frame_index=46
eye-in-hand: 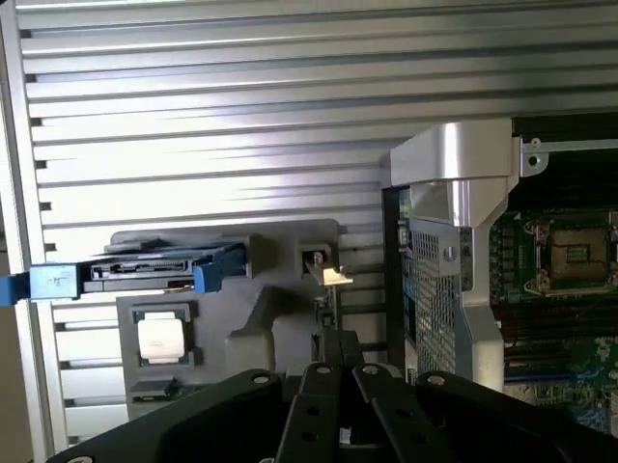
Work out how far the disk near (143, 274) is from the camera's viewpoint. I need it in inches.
8.5
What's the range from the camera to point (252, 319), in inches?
10.3
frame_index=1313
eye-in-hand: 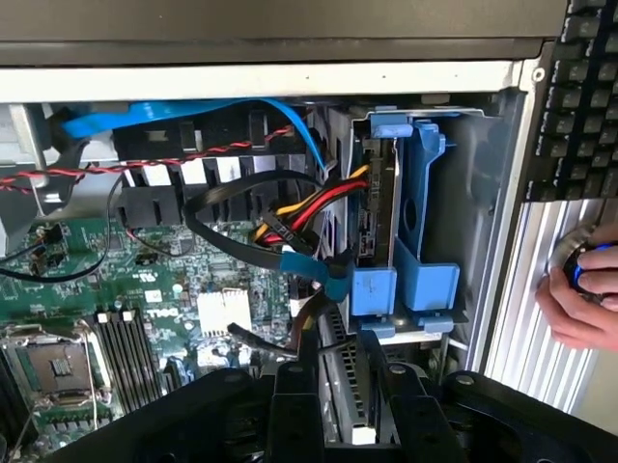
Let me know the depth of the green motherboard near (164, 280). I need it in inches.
13.1
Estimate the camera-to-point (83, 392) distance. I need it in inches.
14.4
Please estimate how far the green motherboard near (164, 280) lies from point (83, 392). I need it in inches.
6.0
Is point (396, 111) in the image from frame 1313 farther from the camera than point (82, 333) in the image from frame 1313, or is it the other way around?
point (82, 333) in the image from frame 1313
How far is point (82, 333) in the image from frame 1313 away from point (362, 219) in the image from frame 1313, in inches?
11.5
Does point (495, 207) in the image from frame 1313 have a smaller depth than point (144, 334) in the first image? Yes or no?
Yes
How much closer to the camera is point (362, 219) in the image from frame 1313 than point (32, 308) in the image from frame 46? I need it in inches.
7.6
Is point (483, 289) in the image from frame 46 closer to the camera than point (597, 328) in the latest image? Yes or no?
Yes
